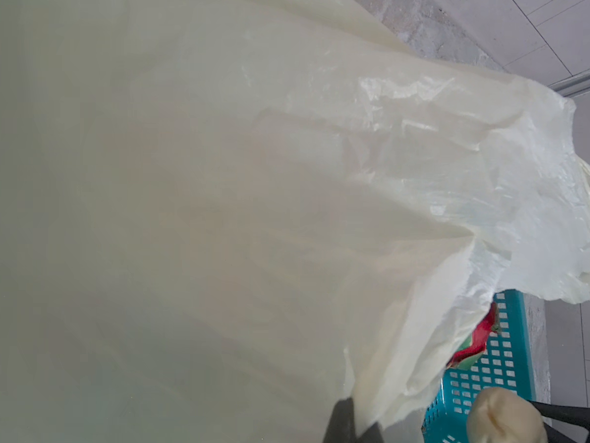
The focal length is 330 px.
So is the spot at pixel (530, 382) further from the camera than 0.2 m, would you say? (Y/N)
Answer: Y.
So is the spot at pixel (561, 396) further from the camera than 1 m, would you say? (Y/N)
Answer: N.
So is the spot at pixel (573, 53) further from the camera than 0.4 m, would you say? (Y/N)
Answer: Y.
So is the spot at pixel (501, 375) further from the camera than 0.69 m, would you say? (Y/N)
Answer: N.
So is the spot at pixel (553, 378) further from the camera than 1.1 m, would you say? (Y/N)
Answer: N.
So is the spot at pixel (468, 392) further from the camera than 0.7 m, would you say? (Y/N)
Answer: N.
